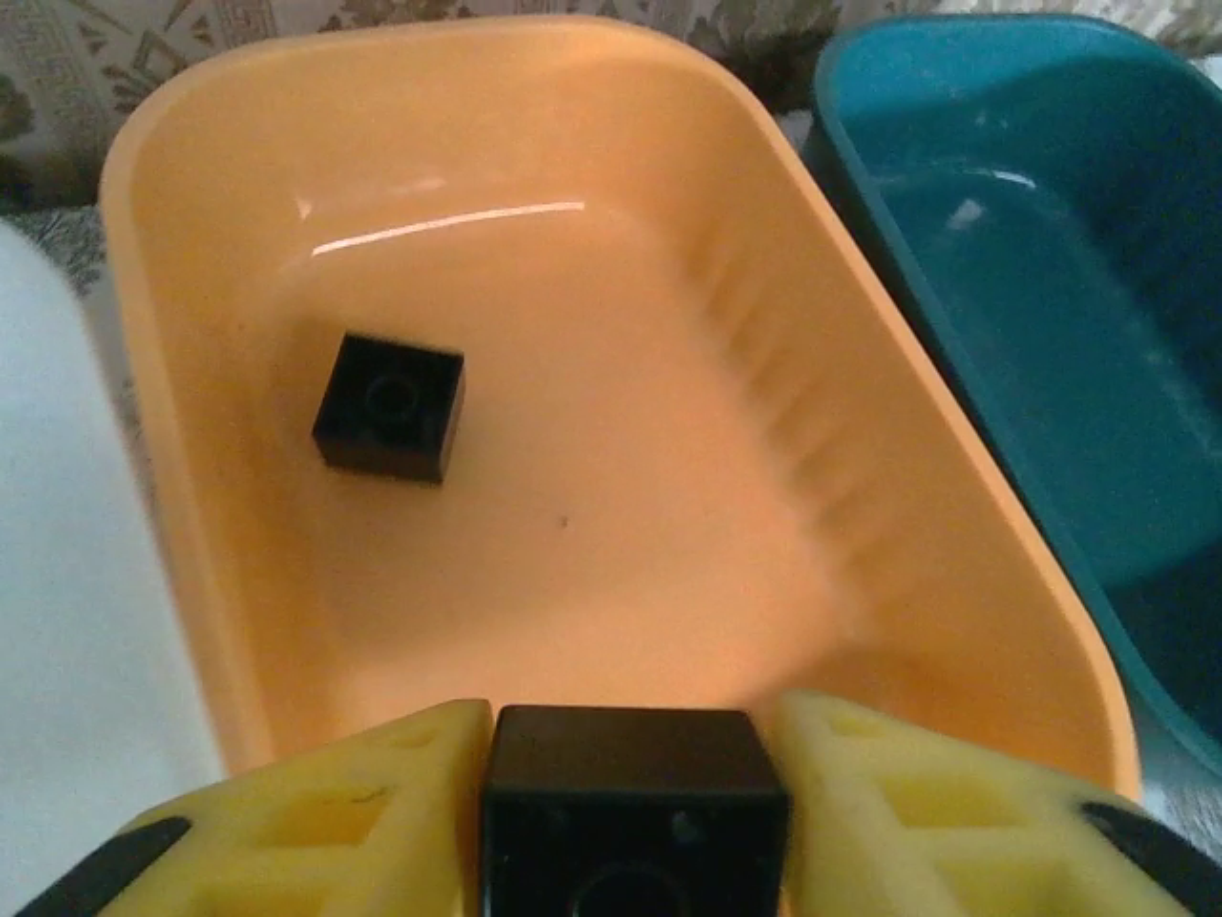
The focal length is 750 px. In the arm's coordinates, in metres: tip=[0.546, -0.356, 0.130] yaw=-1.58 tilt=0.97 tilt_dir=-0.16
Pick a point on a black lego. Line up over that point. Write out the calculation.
Black lego: pixel (634, 784)
Spot straight below the gripper: (631, 731)
Gap right in the picture ≈ -0.005 m
Gap up in the picture ≈ -0.008 m
Picture right, in the arm's axes = (cos(yaw), sin(yaw)) = (cos(-1.58), sin(-1.58)) = (-0.009, -1.000)
Picture up, in the arm's axes = (-sin(yaw), cos(yaw)) = (1.000, -0.009)
Move = gap right · picture right + gap up · picture up = -0.005 · (-0.009, -1.000) + (-0.008) · (1.000, -0.009) = (-0.008, 0.005) m
Goal = tip + move = (0.546, -0.356) + (-0.008, 0.005) = (0.538, -0.351) m
Distance to move = √((-0.008)² + 0.005²) = 0.009 m
Already lined up (within 0.02 m)? 0.009 < 0.02, so yes
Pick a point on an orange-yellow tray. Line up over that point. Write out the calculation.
Orange-yellow tray: pixel (172, 153)
Spot straight below the gripper: (631, 731)
Gap right in the picture ≈ -0.097 m
Gap up in the picture ≈ 0.127 m
Picture right, in the arm's axes = (cos(yaw), sin(yaw)) = (cos(-1.58), sin(-1.58)) = (-0.009, -1.000)
Picture up, in the arm's axes = (-sin(yaw), cos(yaw)) = (1.000, -0.009)
Move = gap right · picture right + gap up · picture up = -0.097 · (-0.009, -1.000) + 0.127 · (1.000, -0.009) = (0.128, 0.096) m
Goal = tip + move = (0.546, -0.356) + (0.128, 0.096) = (0.674, -0.260) m
Distance to move = √(0.128² + 0.096²) = 0.160 m
Already lined up (within 0.02 m)? 0.160 ≥ 0.02, so no
